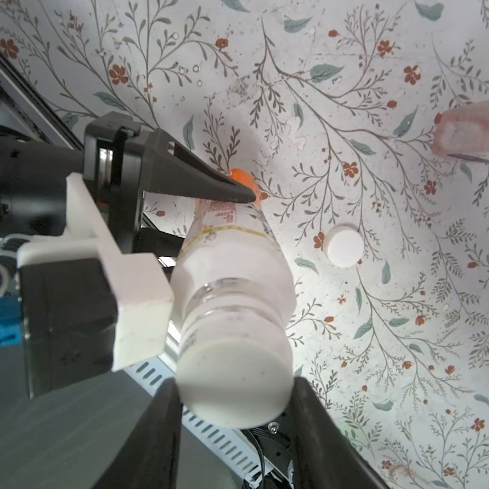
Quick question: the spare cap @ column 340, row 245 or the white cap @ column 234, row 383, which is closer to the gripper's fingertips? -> the white cap
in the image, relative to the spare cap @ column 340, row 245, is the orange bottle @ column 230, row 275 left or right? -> left
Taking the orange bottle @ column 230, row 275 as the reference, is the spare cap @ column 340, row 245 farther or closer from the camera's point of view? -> farther
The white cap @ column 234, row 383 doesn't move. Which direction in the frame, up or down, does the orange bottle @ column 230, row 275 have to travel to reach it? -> down
